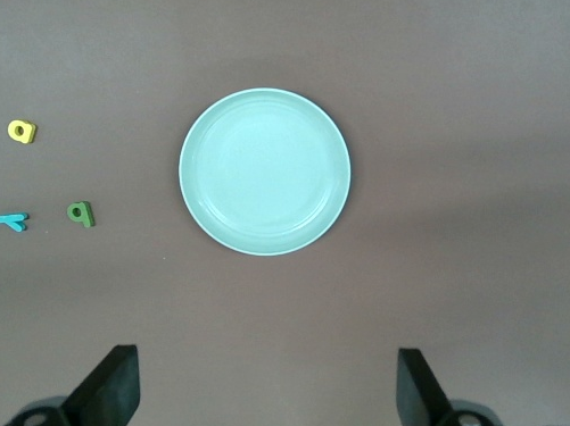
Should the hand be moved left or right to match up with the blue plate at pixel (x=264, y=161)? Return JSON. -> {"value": "left"}
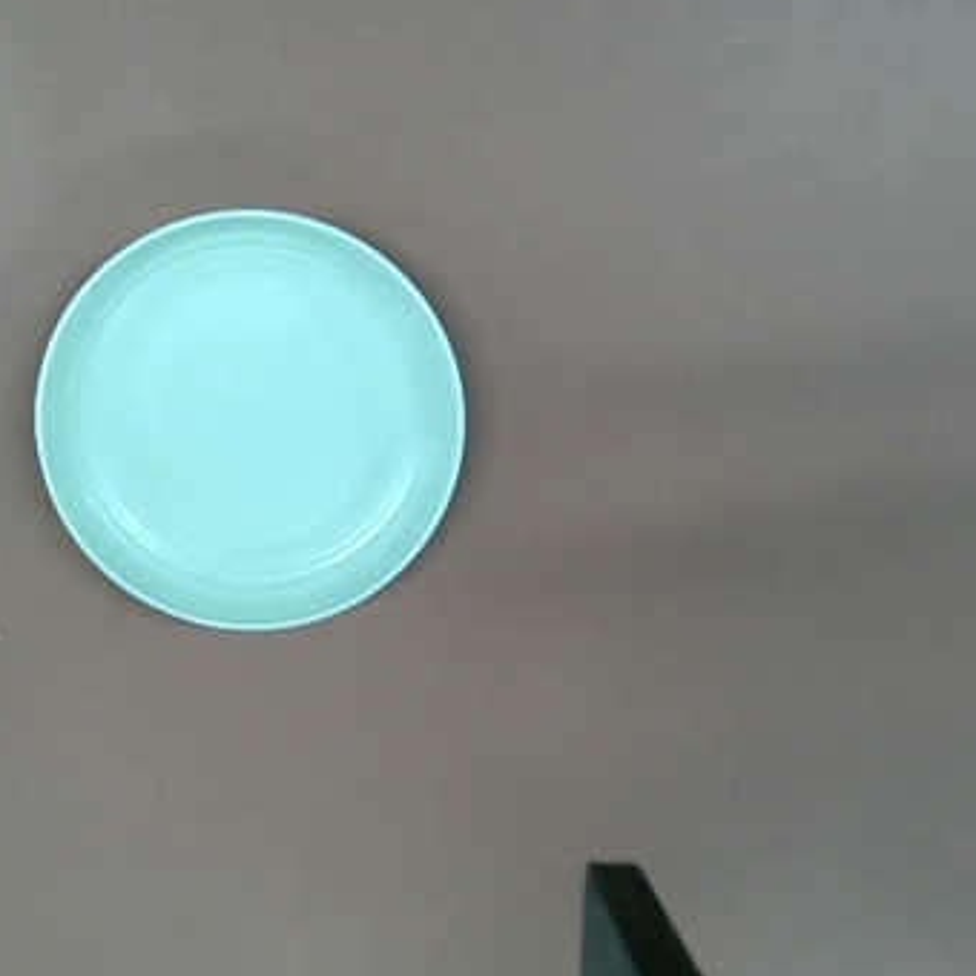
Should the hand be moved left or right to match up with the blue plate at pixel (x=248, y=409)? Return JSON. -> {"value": "left"}
